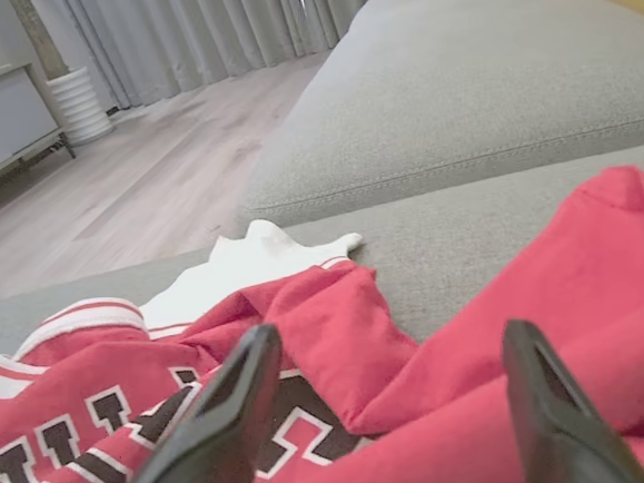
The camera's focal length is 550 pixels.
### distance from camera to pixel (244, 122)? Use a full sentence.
Pixel (244, 122) is at a depth of 2.525 meters.

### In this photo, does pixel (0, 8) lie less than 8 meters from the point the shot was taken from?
Yep

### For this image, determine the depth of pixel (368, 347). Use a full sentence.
Pixel (368, 347) sits 0.195 meters from the camera.

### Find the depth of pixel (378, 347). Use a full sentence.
The camera is separated from pixel (378, 347) by 0.195 meters.

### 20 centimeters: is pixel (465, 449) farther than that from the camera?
Nope

